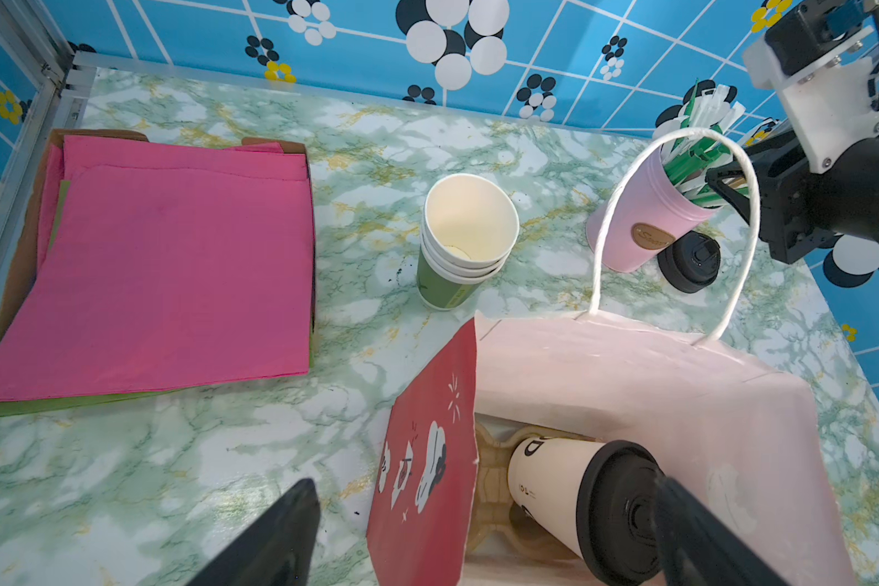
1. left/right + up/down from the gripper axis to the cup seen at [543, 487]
5.3 cm to the right / 18.0 cm down.
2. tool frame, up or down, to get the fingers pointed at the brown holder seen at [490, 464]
Down.
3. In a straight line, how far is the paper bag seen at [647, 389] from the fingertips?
21.7 cm.
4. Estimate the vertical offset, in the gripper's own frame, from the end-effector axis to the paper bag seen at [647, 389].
9.7 cm down.
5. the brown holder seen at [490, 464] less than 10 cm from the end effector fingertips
No.
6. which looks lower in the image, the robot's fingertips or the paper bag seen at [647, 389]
The robot's fingertips.
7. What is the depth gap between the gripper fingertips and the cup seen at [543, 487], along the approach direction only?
13.5 cm.
